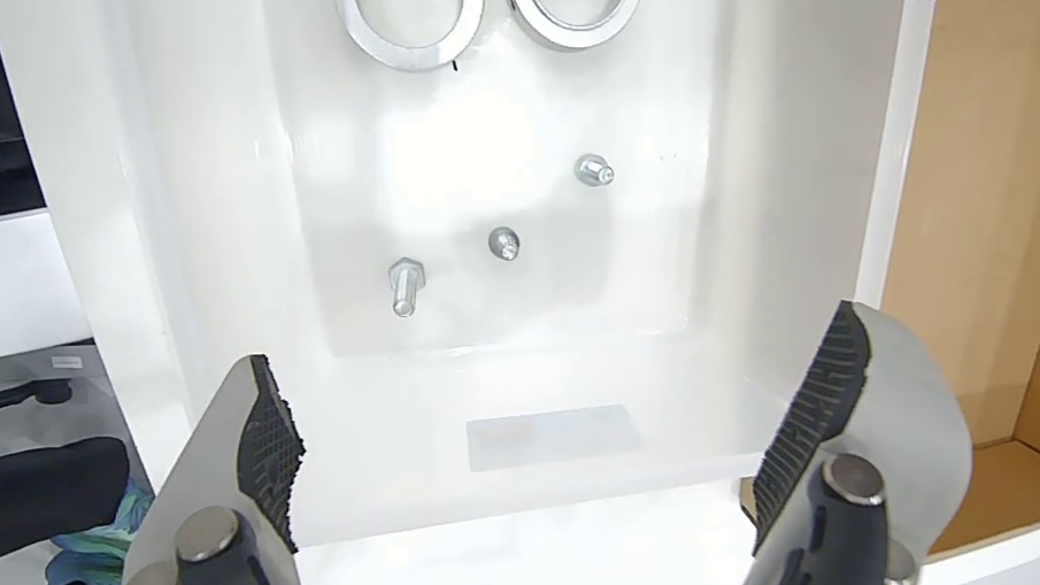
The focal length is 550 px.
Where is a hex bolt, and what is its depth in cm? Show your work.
Location: (408, 278)
Edge pixels: (405, 257), (412, 314)
Apparent span = √((412 − 405)² + (314 − 257)²) = 57 px
Actual span ≈ 2.4 cm
Depth = focal length × actual span ÷ apparent span = 550 × 2.4 ÷ 57 = 23.2 cm
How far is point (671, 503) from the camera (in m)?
0.31
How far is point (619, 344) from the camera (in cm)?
26.4
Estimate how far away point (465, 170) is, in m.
0.22
